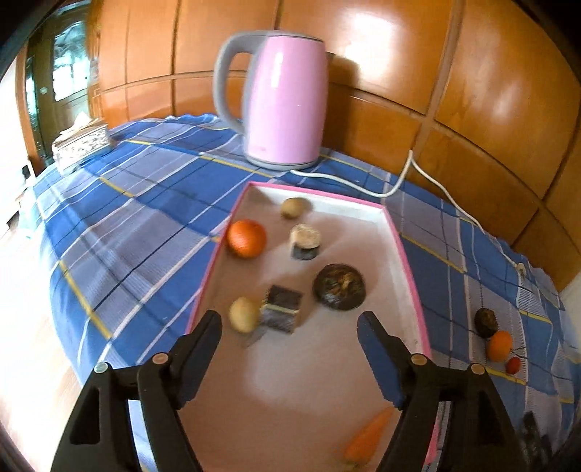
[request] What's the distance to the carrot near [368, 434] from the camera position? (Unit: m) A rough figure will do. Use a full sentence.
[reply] The carrot near [368, 434] has a depth from the camera of 0.11 m.
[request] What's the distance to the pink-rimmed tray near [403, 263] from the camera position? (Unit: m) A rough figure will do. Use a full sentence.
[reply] The pink-rimmed tray near [403, 263] has a depth from the camera of 0.22 m.
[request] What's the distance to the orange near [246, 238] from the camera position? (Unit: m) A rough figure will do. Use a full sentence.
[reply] The orange near [246, 238] has a depth from the camera of 0.20 m.
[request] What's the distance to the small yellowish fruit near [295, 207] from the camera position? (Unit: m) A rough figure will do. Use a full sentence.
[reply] The small yellowish fruit near [295, 207] has a depth from the camera of 0.27 m.
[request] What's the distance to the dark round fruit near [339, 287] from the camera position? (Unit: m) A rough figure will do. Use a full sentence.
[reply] The dark round fruit near [339, 287] has a depth from the camera of 0.19 m.
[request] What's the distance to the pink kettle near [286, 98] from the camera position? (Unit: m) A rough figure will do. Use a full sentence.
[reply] The pink kettle near [286, 98] has a depth from the camera of 0.28 m.
